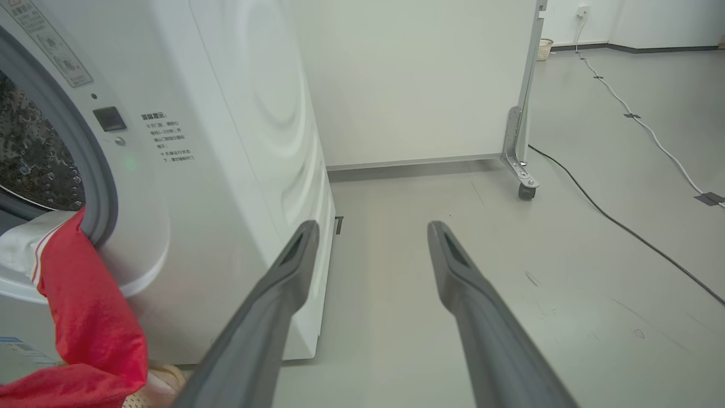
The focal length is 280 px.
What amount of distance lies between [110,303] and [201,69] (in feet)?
1.06

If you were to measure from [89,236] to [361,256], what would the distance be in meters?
0.55

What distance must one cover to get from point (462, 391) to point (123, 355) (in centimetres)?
51.1

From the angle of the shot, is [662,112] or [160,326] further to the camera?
[662,112]

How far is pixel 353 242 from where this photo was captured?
0.81 metres

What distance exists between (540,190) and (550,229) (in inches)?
8.09

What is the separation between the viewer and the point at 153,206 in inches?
12.41

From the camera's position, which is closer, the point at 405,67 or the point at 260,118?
the point at 260,118

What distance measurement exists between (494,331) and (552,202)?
94.4cm

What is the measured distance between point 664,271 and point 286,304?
85.9 cm

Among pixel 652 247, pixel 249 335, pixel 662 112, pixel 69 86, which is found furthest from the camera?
pixel 662 112

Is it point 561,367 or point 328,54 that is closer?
point 561,367

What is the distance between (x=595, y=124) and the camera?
4.036ft

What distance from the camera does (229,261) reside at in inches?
13.72

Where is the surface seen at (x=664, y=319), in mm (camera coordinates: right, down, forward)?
(579, 182, 506)

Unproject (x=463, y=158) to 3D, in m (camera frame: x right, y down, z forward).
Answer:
(0.341, -0.223, 0.940)

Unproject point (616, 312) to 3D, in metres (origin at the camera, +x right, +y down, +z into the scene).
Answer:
(0.504, 0.174, 0.535)

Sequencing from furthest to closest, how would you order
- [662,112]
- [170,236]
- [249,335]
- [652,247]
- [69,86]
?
[662,112] > [652,247] > [170,236] > [69,86] > [249,335]

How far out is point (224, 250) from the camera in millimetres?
337

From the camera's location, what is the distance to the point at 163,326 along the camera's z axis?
44.0cm

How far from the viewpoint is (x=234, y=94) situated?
0.30 m

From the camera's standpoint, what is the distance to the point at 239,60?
31.5 centimetres

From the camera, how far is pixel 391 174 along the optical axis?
1106 mm
